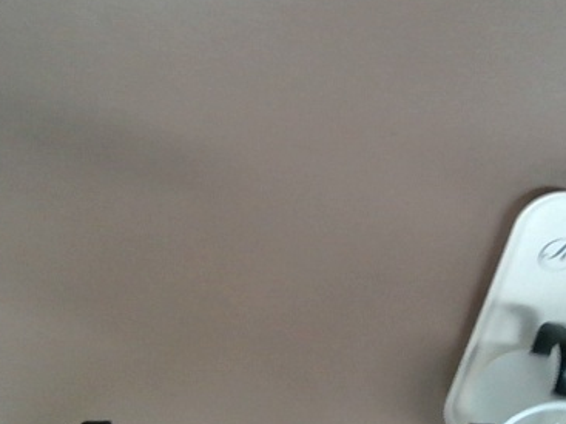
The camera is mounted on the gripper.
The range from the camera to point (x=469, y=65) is 16 in.
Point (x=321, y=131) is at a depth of 17 in.
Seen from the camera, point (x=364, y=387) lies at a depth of 19 in.
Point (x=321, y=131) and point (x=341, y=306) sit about 5 in from each other.
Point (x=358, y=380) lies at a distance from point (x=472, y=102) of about 9 in.
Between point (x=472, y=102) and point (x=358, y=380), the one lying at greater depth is point (x=358, y=380).
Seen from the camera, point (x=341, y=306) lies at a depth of 18 in.
